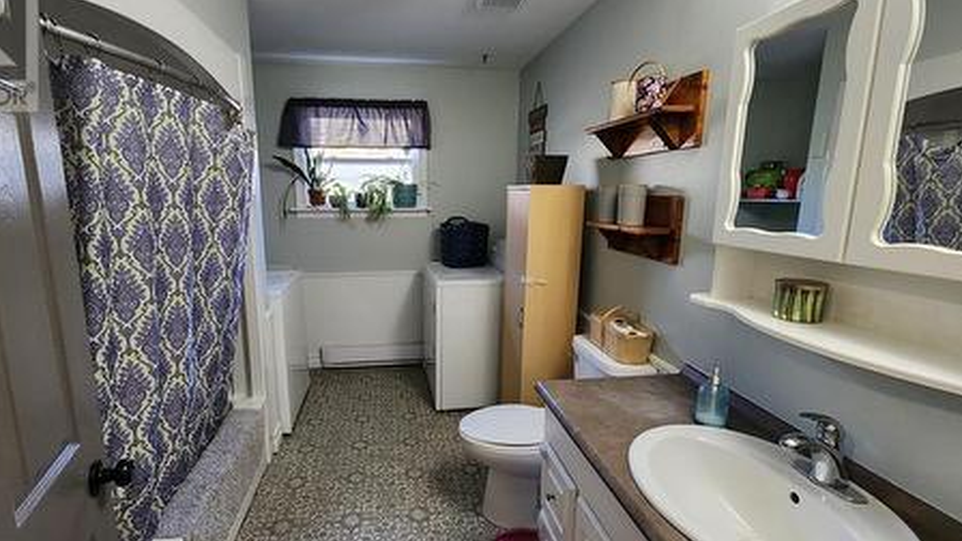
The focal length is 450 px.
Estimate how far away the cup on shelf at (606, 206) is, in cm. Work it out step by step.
Edge pixels: (607, 185), (604, 223)
Actual size: about 16.5 cm
Apparent size = sqrt((607 - 604)^2 + (223 - 185)^2) = 38 px
Distance = focal length * actual size / apparent size = 450 * 16.5 / 38 = 195.4 cm
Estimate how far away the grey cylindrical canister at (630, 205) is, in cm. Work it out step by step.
Edge pixels: (632, 183), (632, 227)
Actual size: about 16.5 cm
Apparent size = 227 - 183 = 44 px
Distance = focal length * actual size / apparent size = 450 * 16.5 / 44 = 168.8 cm
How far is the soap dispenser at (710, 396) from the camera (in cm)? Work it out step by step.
Edge pixels: (716, 366), (709, 426)
Actual size: about 16.2 cm
Apparent size = sqrt((716 - 709)^2 + (426 - 366)^2) = 60 px
Distance = focal length * actual size / apparent size = 450 * 16.2 / 60 = 121.5 cm
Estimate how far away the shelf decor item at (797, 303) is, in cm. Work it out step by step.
Edge pixels: (773, 300), (828, 300)
Actual size: about 12.6 cm
Apparent size = 828 - 773 = 55 px
Distance = focal length * actual size / apparent size = 450 * 12.6 / 55 = 103.1 cm
